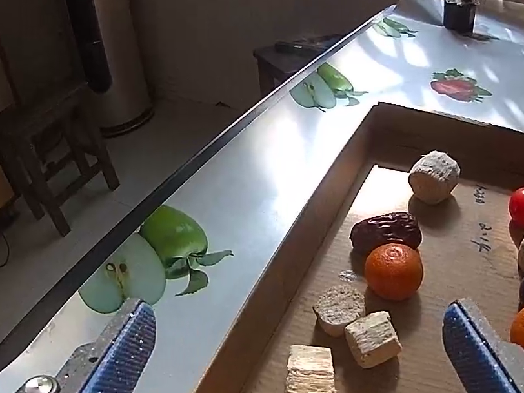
Prompt: Next, the distance between the pale round chunk near column 435, row 174 and the orange near column 392, row 268. Measure in m. Format: JSON
Response: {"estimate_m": 0.089}

Prompt: Teleop here, how wide is the pale round chunk near column 435, row 174 so I can set the jaws? Measure in m. Format: JSON
Response: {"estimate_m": 0.033}

Prompt: Which has the larger depth value, the orange near column 392, row 268 or the wooden stool near column 59, row 116? Format: JSON
Response: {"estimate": "wooden stool"}

Prompt: how wide the orange near column 392, row 268 is? Measure in m. Format: JSON
Response: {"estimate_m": 0.033}

